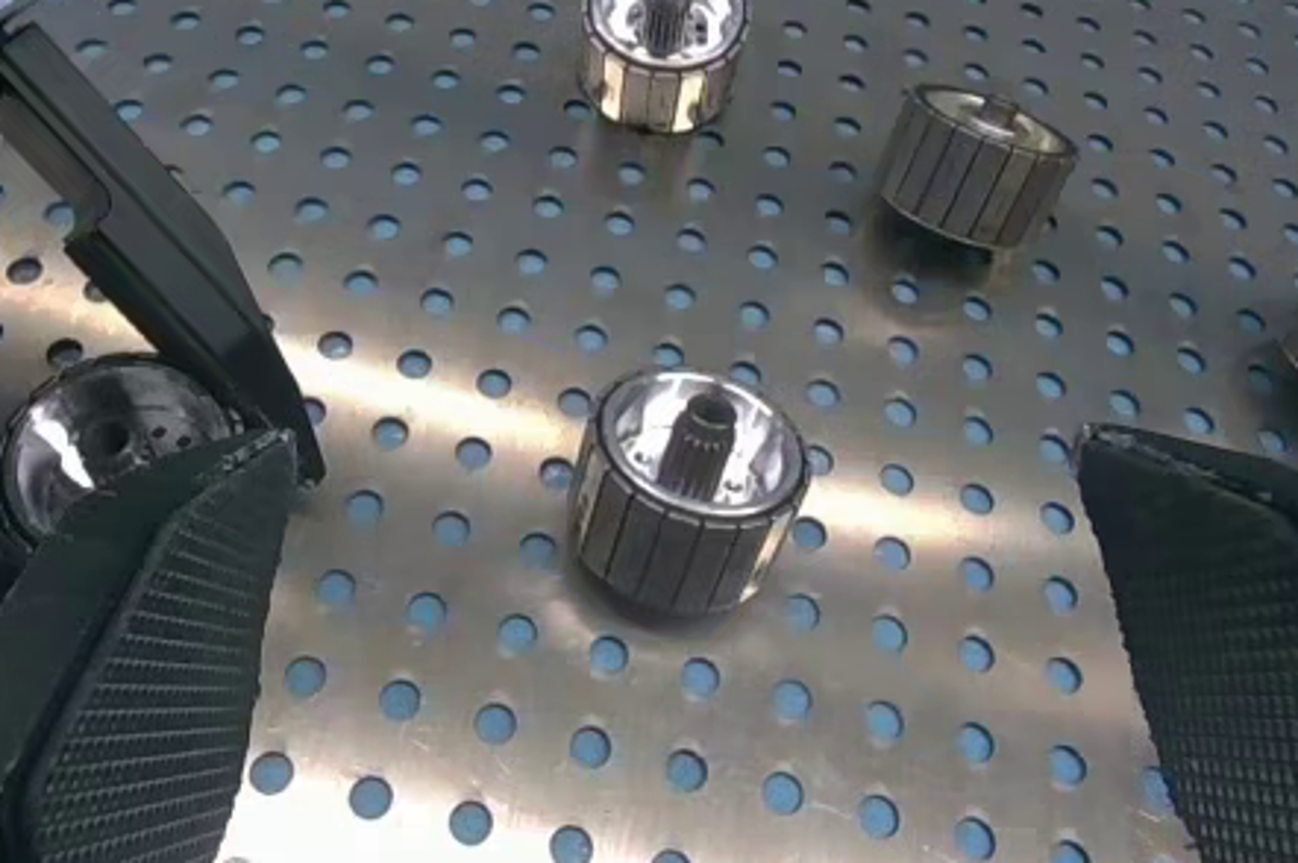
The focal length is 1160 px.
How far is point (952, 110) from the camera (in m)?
0.25
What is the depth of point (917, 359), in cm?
24.5
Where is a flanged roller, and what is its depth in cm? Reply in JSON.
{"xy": [973, 165], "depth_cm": 23.9}
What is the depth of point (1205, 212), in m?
0.29
